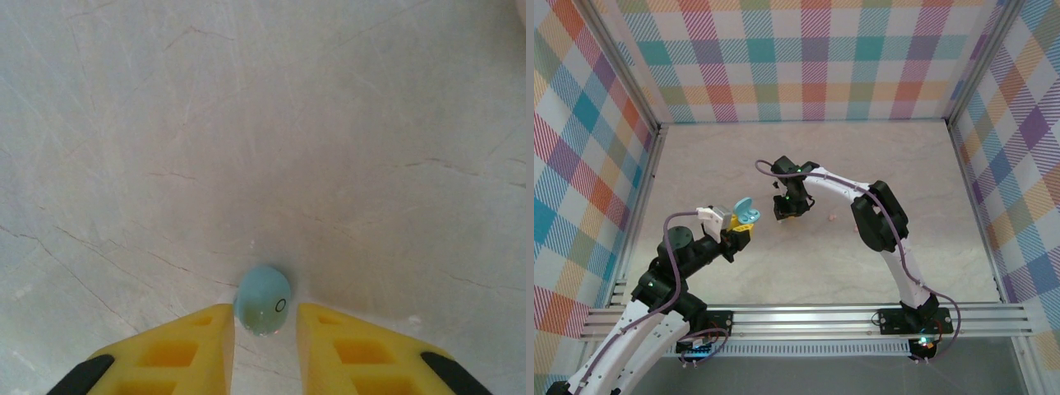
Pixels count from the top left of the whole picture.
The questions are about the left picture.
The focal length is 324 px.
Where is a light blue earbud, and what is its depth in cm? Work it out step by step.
Position in the image: (263, 300)
Edge pixels: (252, 332), (274, 267)
Size in the image = √((274 − 252)² + (332 − 267)²) = 69 px
Actual size ≈ 2.0 cm
Depth = focal length × actual size / size in the image = 324 × 2.0 / 69 = 9.4 cm
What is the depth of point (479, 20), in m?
0.065
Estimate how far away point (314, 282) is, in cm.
9.8
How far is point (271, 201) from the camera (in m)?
0.094
